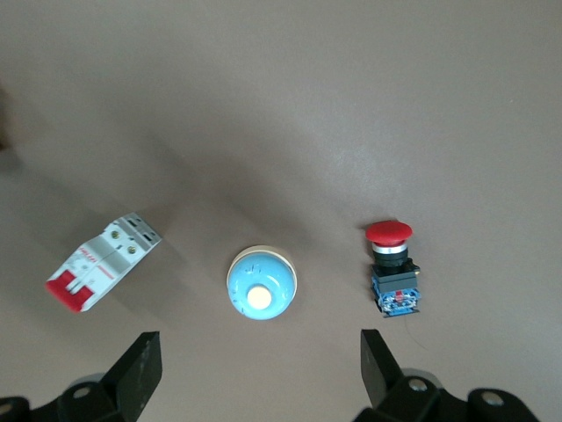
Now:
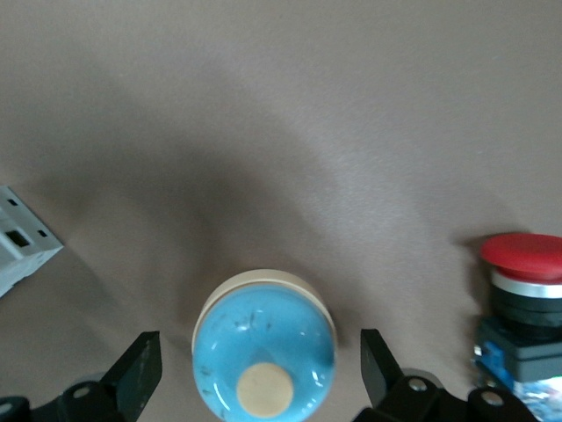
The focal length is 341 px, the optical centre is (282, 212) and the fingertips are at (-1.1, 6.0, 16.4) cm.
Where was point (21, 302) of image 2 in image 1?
[143, 267]
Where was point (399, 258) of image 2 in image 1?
[327, 236]
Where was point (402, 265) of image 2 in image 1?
[330, 240]
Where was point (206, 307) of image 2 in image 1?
[233, 263]
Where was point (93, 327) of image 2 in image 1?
[178, 276]
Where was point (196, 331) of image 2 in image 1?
[228, 274]
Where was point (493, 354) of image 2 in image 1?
[374, 282]
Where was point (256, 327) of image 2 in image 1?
[254, 272]
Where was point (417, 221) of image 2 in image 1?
[336, 217]
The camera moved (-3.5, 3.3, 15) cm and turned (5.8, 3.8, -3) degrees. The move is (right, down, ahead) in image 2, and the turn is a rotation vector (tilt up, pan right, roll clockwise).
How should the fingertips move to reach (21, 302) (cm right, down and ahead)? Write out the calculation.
Same point in image 1: (143, 267)
Lens distortion: small
Without the rotation = (143, 267) rotated by (-5.8, -3.8, 3) degrees = (109, 297)
Shift in x = 109 - 21 = 88 px
Pixels from centre = 109 - 282 = -173 px
Depth = (focal length * move right - pixels from centre * move ahead) / shift = (341 * (-3.5) - (-173) * 15) / 88 = (-1193.5 - (-2595)) / 88 = 1401.5 / 88 = 15.9 cm
Right of the camera: about -12.3 cm
Down from the camera: about 4.3 cm
Offset = (right, down, depth) - fingertips = (-12.3, 4.3, 15.9) - (-1.1, 6.0, 16.4) = (-11.2, -1.7, -0.5) cm
Would closing now pinch that exact spot? no
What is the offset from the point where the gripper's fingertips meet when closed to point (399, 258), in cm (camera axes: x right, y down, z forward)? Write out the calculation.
Same point in image 1: (327, 236)
Lens distortion: small
Without the rotation = (327, 236) rotated by (-5.8, -3.8, 3) degrees = (302, 273)
Shift in x = 302 - 399 = -97 px
Pixels from centre = 302 - 282 = 20 px
Depth = (focal length * move right - pixels from centre * move ahead) / shift = (341 * (-3.5) - 20 * 15) / (-97) = (-1193.5 - 300) / (-97) = -1493.5 / (-97) = 15.4 cm
Right of the camera = (x - centre x) * depth / focal length = (399 - 282) * 15.4 / 341 = 5.3 cm
Down from the camera = (y - centre y) * depth / focal length = (258 - 212) * 15.4 / 341 = 2.1 cm
Offset = (right, down, depth) - fingertips = (5.3, 2.1, 15.4) - (-1.1, 6.0, 16.4) = (6.4, -3.9, -1.0) cm
Would closing now pinch that exact spot? no
